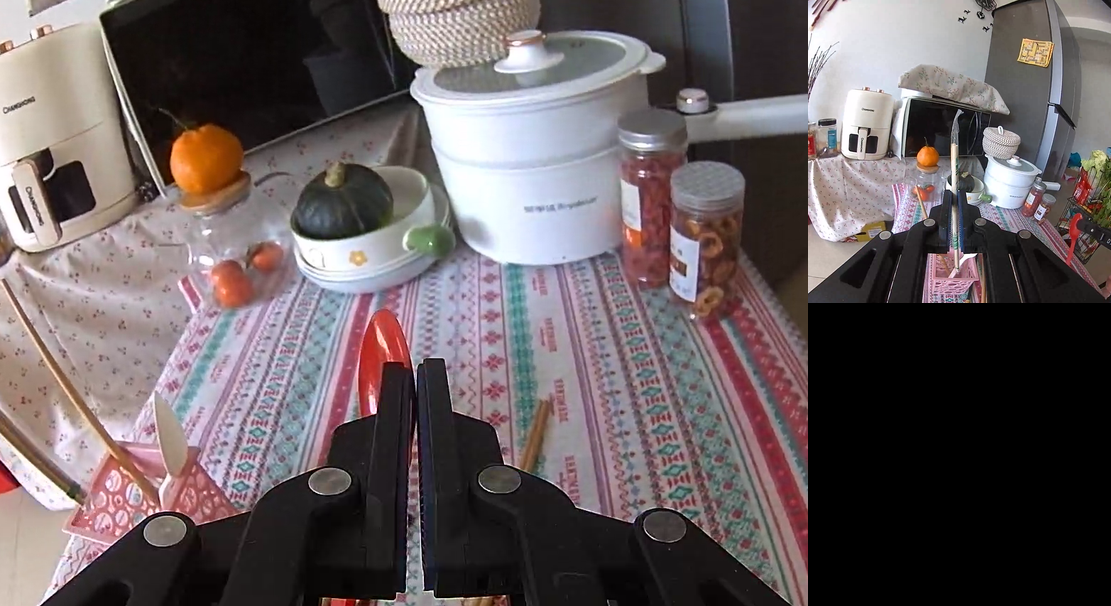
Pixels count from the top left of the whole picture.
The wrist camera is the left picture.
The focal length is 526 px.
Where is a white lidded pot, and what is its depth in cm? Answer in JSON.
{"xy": [538, 174], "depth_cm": 43.7}
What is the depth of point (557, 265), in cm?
50.5
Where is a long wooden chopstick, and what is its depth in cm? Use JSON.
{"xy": [56, 373], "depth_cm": 27.5}
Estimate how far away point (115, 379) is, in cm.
71.4
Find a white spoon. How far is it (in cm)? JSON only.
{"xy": [171, 434], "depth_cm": 24.8}
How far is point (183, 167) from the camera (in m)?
0.523
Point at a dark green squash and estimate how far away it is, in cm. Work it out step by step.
Pixel: (343, 204)
Endpoints: (298, 201), (393, 201)
Span in pixels = 393 - 298 = 95 px
Physical span ≈ 10.0 cm
Depth = focal length * physical span / span in pixels = 526 * 10.0 / 95 = 55.4 cm
